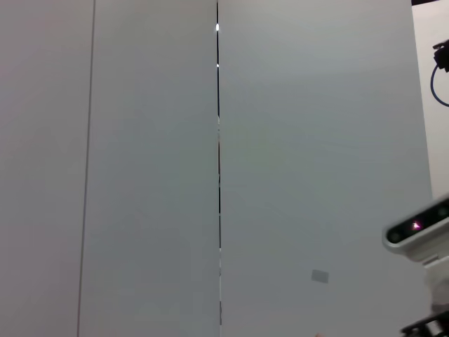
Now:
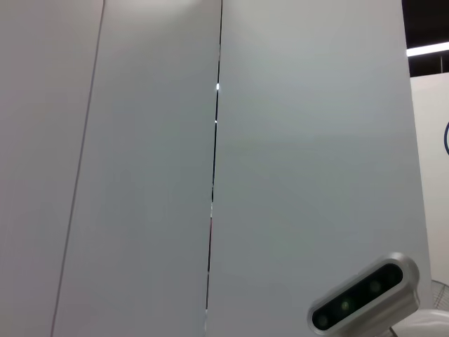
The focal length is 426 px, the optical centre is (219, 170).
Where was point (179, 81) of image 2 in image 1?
[177, 25]
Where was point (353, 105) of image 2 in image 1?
[355, 39]
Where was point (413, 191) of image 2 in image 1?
[414, 123]
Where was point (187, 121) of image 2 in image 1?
[188, 66]
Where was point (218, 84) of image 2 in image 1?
[218, 25]
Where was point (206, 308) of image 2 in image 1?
[218, 244]
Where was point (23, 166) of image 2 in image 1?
[36, 120]
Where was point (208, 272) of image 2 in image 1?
[218, 212]
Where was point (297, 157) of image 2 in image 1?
[299, 96]
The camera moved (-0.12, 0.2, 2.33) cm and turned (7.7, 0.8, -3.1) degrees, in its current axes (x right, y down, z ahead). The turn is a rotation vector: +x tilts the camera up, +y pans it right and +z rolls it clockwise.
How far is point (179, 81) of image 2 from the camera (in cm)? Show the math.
In image 1: (177, 25)
Lens distortion: small
Corrected for the turn = (177, 25) rotated by (-7.7, -0.8, 3.1) degrees = (179, 84)
Parallax in y = 84 - 81 = 3 px, too small to triangulate
Depth by eye ~ 82.6 cm
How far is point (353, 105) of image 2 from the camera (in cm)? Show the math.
In image 1: (355, 39)
Lens distortion: small
Corrected for the turn = (355, 39) rotated by (-7.7, -0.8, 3.1) degrees = (350, 107)
Parallax in x = 350 - 353 = -3 px, too small to triangulate
Depth by eye ~ 86.8 cm
